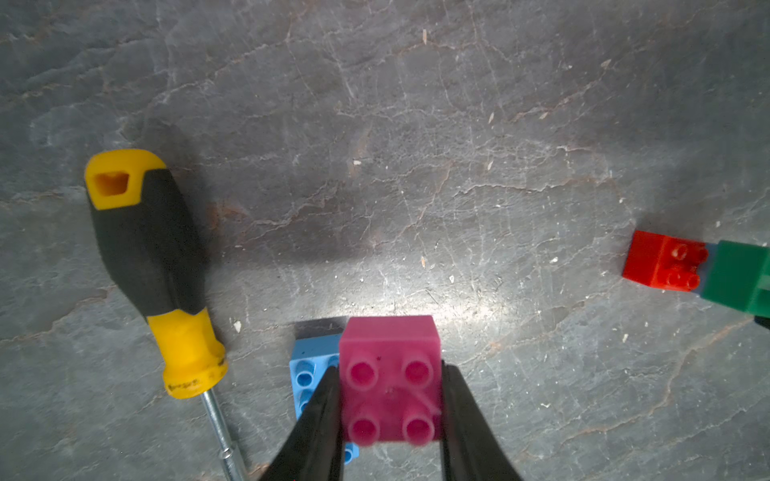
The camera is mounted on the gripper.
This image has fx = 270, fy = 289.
1. From the wrist camera, does the blue brick at column 317, row 351 show up left or right of the gripper? Use a full sentence.
With respect to the fingers, the blue brick at column 317, row 351 is located on the left.
2. Estimate the gripper-frame move that brings the fingertips to the black-and-orange screwdriver. Use a full sentence.
The gripper-frame move from the fingertips to the black-and-orange screwdriver is 9.6 cm left, 3.4 cm up and 3.3 cm forward.
3. How far off is the pink brick at column 389, row 348 from the fingertips in each gripper direction? Use a full sentence.
Expressed in the hand's own frame, the displacement to the pink brick at column 389, row 348 is 0.0 cm right, 2.2 cm up and 0.4 cm back.
4. how far ahead of the gripper tips is the blue brick at column 317, row 351 along its axis
Use a full sentence.
The axial distance from the jaws to the blue brick at column 317, row 351 is 4.0 cm.
